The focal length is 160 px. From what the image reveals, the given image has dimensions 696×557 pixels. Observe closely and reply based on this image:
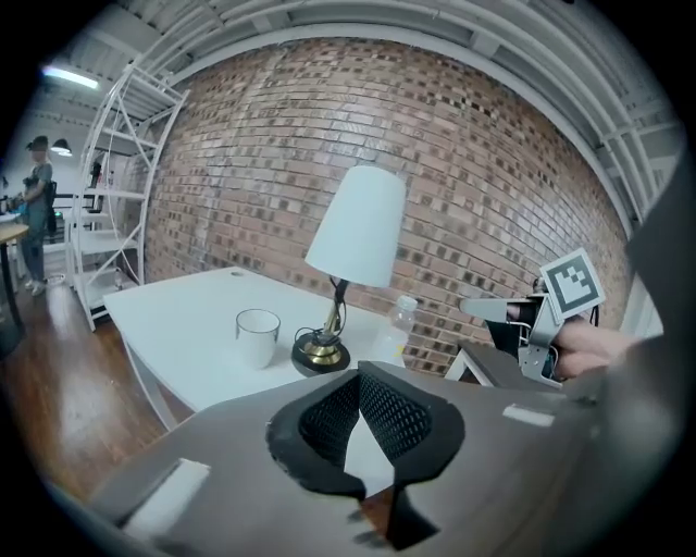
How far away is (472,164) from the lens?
1.822ft

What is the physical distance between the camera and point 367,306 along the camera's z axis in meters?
0.723

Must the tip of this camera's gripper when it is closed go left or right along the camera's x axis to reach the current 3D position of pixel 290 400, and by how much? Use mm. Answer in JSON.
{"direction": "left", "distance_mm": 38}

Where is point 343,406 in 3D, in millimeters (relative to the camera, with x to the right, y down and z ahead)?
(-5, 74, 82)

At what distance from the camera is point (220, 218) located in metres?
0.712

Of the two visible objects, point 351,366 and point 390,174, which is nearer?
point 390,174

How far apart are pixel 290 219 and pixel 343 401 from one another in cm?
74.0

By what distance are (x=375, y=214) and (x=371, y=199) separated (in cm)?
2.3

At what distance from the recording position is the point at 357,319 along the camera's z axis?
614mm

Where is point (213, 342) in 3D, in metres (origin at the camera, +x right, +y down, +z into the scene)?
(-0.288, 0.130, 0.271)

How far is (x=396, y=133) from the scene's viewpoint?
1.861 feet

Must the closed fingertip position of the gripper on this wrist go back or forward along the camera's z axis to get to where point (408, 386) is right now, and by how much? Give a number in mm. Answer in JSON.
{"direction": "back", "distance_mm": 38}

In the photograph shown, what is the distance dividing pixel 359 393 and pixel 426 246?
0.671 metres

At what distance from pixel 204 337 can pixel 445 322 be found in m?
0.872

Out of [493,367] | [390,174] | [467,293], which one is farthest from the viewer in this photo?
[467,293]

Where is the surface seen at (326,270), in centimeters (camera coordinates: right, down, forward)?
(-3.5, -1.3, 22.8)

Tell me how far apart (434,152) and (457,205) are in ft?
0.832

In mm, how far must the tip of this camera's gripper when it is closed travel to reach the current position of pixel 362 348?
356

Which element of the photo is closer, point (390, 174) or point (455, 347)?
point (390, 174)

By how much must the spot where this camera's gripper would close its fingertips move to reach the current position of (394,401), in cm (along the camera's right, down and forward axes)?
(1.3, 0.7, -4.1)

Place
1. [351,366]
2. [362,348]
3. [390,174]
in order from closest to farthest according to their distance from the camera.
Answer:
[390,174]
[351,366]
[362,348]

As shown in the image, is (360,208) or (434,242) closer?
(360,208)

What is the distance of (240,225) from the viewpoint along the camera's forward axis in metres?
0.710

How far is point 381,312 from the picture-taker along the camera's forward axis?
72.3 cm

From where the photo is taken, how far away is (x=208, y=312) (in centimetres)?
34.5

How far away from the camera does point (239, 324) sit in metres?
0.247

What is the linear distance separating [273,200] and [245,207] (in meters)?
0.166
